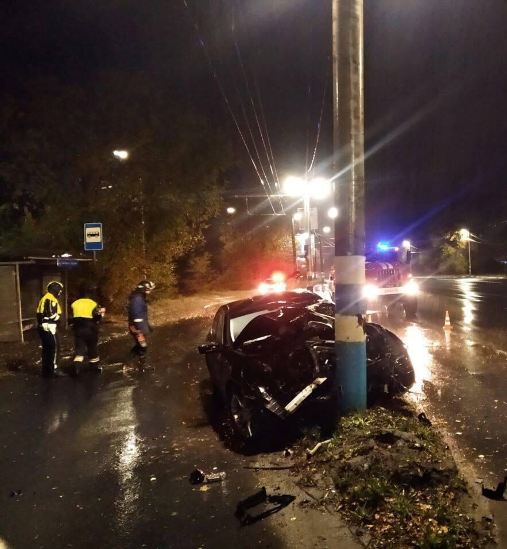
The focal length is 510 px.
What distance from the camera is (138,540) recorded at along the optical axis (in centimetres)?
362

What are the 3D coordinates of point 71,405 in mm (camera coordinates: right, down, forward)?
(-2647, 1900, 7375)

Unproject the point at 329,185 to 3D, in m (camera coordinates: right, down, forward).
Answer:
(4.09, -4.79, 27.19)

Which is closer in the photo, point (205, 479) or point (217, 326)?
point (205, 479)

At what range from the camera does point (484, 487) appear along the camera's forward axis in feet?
13.3

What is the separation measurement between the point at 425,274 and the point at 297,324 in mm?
60921

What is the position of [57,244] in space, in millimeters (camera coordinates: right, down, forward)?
(-6250, -962, 16188)

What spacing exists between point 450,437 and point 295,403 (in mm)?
1659

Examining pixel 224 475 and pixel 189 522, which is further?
pixel 224 475

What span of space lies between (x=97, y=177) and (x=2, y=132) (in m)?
3.28

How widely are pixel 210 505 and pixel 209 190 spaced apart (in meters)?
21.0

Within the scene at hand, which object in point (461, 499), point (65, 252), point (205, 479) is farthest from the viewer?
point (65, 252)

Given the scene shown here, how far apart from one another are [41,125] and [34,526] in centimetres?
1406

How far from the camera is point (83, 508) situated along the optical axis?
4176 mm

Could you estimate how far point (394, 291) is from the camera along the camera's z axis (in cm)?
1616

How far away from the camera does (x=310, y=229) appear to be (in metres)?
27.8

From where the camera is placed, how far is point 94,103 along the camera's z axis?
16781 millimetres

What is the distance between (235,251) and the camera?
39.2m

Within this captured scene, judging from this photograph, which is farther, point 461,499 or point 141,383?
point 141,383

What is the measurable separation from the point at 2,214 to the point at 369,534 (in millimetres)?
16053

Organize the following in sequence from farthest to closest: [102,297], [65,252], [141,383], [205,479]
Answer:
[102,297] > [65,252] > [141,383] > [205,479]

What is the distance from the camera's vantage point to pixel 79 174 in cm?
1669

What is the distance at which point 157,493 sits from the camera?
4.36m
